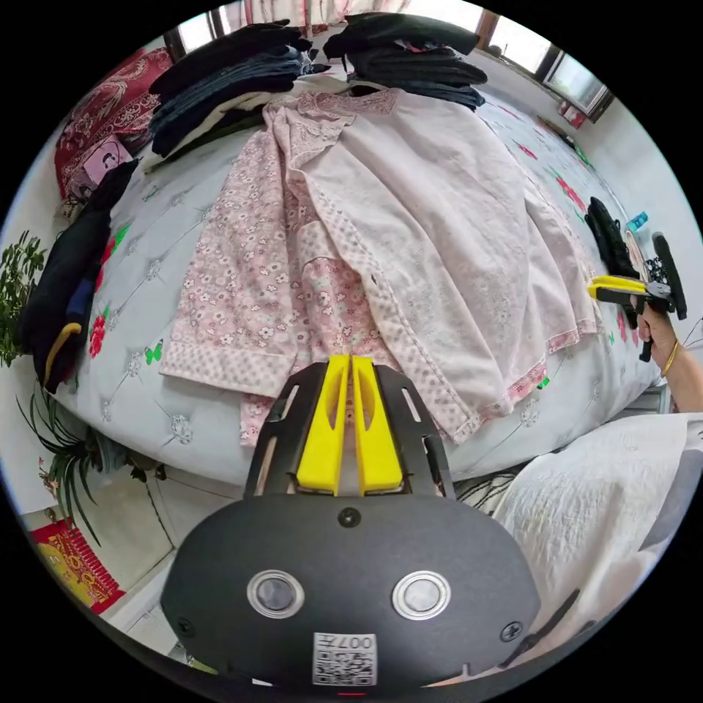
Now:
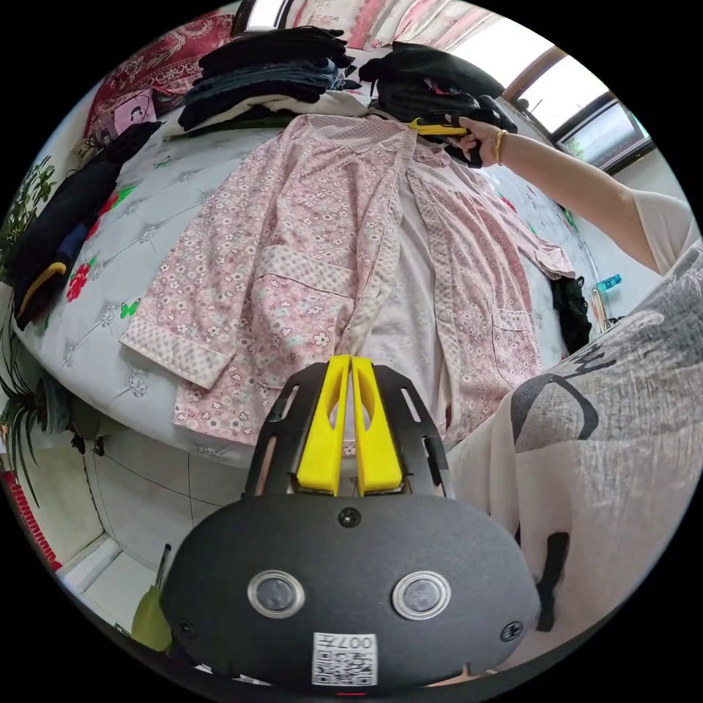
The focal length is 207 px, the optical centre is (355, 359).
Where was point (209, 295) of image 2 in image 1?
[248, 296]
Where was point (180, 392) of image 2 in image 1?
[242, 408]
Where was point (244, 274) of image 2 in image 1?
[281, 262]
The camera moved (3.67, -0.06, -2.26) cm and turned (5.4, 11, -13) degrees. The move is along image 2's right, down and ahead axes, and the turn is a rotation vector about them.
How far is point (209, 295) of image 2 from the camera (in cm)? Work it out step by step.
Match in image 1: (248, 296)
Lens distortion: too large to triangulate
Depth by eye ≈ 17.7 cm
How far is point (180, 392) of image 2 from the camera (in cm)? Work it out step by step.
Match in image 1: (242, 408)
Lens distortion: too large to triangulate
Depth by eye ≈ 15.4 cm
